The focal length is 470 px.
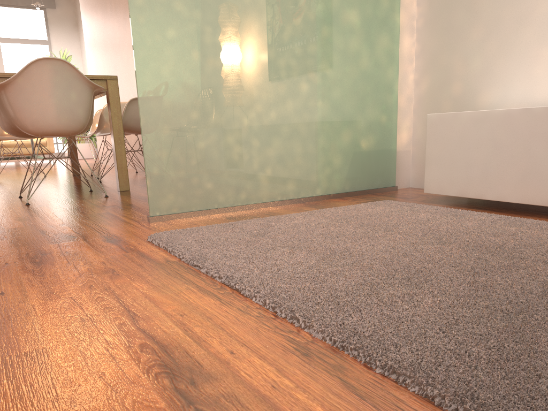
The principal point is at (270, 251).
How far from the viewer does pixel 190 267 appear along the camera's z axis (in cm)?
142

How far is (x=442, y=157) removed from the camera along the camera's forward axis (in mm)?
2297

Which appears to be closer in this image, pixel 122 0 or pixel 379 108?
pixel 379 108

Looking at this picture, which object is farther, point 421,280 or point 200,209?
point 200,209

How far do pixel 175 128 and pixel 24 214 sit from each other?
41.2 inches

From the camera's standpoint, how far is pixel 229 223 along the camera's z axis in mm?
1953

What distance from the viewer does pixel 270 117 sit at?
7.89ft

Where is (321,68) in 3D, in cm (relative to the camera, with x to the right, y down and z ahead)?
(27, -97, 251)

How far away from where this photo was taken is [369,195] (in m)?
2.78

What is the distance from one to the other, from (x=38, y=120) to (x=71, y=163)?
7.67ft

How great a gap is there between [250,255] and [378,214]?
81 centimetres

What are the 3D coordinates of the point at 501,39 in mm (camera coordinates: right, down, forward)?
(1183, -1084, 2421)

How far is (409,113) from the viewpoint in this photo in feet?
9.72

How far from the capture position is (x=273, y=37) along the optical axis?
233cm

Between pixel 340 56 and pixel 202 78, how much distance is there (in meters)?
0.83

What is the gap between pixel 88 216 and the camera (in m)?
2.42

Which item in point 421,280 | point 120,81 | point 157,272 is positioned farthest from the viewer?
point 120,81

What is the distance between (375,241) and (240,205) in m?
1.01

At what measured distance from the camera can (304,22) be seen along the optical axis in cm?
240

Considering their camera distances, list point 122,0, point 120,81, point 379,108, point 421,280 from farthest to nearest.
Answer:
point 120,81 > point 122,0 > point 379,108 > point 421,280

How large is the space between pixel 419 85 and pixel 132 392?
2.74 m

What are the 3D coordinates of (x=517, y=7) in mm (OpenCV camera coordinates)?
(1218, -1202, 2325)

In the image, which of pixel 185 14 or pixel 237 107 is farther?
pixel 237 107
